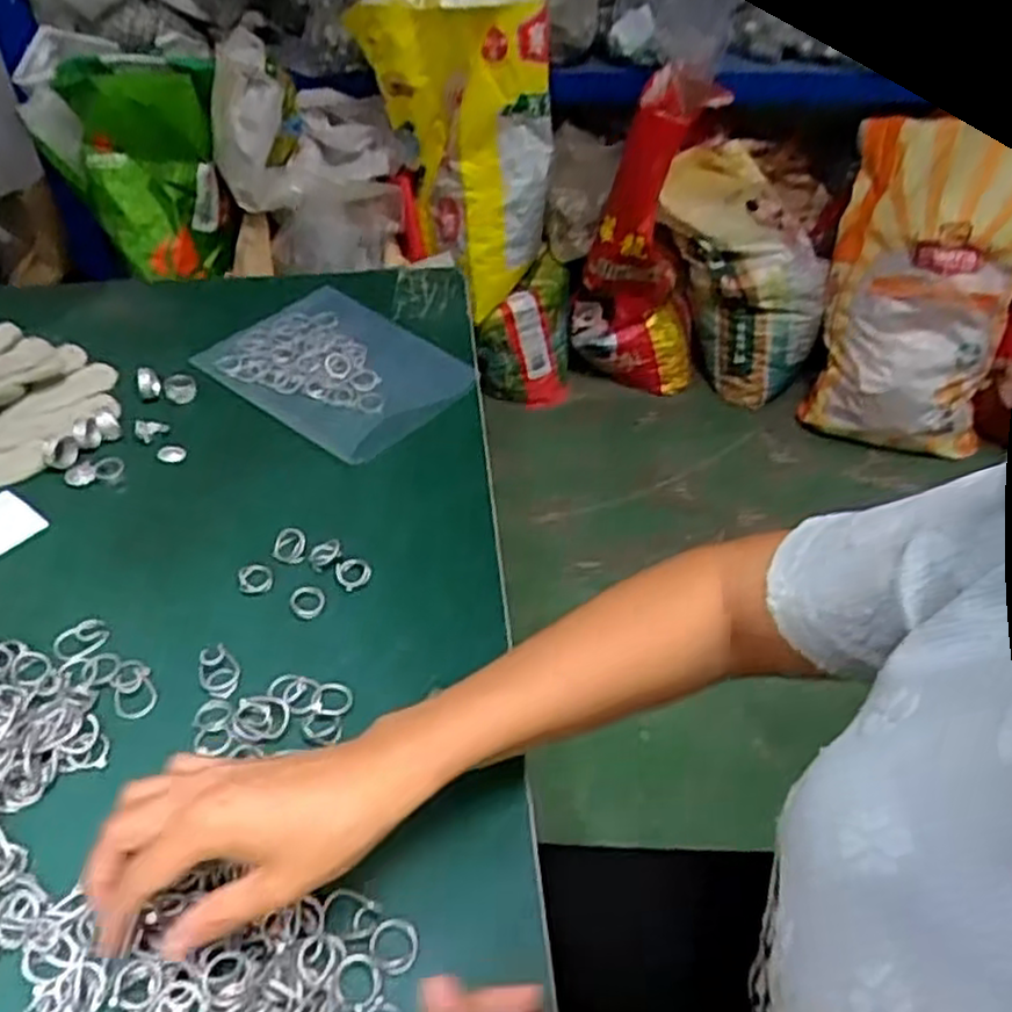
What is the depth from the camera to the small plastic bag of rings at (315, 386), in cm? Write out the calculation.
Edges: (191, 359), (473, 386)
True size across the line of sight: about 22.9 cm
Size in the image = sqrt((473 - 191)^2 + (386 - 359)^2) = 283 px
Focal length: about 850 px
Distance from the camera = focal length * true size / size in the image = 850 * 22.9 / 283 = 68.8 cm
